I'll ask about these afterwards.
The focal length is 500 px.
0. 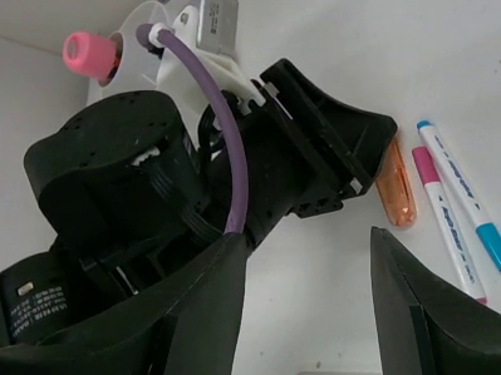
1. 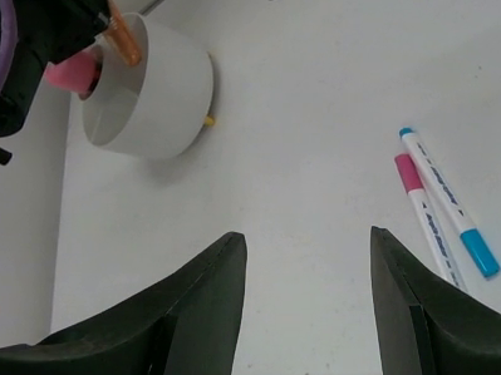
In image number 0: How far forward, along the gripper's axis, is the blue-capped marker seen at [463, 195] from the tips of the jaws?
125 mm
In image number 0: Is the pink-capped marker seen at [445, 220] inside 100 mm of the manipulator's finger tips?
nope
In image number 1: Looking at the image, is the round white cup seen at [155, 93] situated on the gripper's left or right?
left
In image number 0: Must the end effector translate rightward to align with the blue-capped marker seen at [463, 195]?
yep
